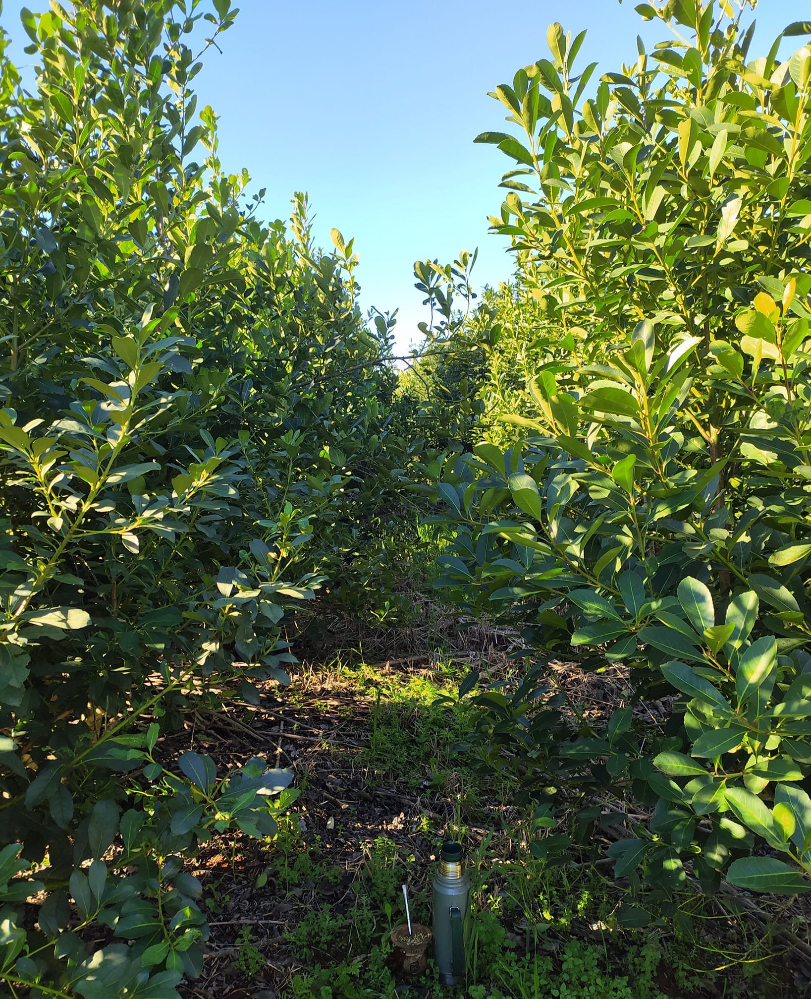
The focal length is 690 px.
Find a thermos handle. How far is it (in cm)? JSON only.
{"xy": [457, 942], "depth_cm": 173.5}
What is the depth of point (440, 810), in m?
2.33
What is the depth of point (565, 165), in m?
1.52
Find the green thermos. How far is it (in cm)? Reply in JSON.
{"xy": [451, 914], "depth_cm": 173.6}
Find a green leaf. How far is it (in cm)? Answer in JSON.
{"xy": [693, 684], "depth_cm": 107.2}
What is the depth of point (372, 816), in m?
2.30
